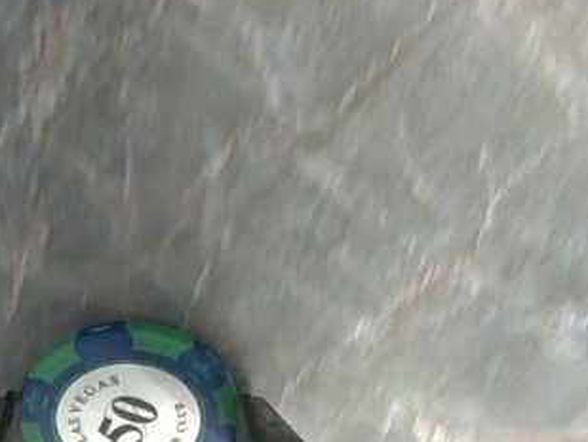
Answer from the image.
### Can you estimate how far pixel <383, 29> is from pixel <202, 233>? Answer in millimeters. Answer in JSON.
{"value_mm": 40}

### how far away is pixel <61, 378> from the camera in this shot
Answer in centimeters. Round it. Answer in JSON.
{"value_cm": 14}

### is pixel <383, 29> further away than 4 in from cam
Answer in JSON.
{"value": true}

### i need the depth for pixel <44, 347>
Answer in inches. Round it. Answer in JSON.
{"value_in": 5}

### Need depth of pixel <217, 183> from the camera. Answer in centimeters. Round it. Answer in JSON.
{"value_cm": 13}

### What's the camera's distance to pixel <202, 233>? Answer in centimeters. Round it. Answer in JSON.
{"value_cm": 13}

